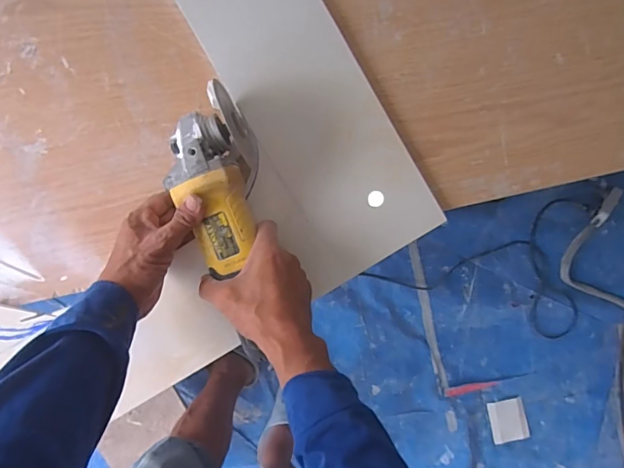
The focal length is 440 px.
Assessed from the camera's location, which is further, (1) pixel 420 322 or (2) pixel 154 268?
(1) pixel 420 322

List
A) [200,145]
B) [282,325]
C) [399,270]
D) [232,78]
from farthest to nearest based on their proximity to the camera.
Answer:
1. [399,270]
2. [232,78]
3. [200,145]
4. [282,325]

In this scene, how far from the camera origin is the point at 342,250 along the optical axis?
0.541m

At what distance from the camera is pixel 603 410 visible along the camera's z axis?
125.0 centimetres

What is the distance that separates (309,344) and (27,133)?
420 millimetres

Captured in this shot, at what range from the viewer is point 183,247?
52.5cm

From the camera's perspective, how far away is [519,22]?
55.8 cm

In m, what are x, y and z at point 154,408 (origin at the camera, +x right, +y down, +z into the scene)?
(-0.340, 0.378, 0.960)

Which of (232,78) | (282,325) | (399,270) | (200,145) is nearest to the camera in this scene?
(282,325)

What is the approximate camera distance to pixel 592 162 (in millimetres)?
568

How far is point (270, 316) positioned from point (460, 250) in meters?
0.896

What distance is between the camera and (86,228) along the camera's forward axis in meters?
0.532

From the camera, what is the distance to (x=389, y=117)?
54.4 centimetres

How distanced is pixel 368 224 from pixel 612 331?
3.525 ft

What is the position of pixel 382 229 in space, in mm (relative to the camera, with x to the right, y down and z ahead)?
(86, -5, 540)

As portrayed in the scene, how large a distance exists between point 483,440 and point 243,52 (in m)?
1.193

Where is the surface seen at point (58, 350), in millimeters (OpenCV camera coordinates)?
(-203, 93, 356)

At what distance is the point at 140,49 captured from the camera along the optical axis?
531 mm

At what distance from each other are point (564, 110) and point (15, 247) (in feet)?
2.282

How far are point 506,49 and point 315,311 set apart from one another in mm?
779

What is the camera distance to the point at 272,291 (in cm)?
42.2

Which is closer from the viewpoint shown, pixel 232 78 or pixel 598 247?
pixel 232 78

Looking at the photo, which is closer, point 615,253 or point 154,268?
point 154,268
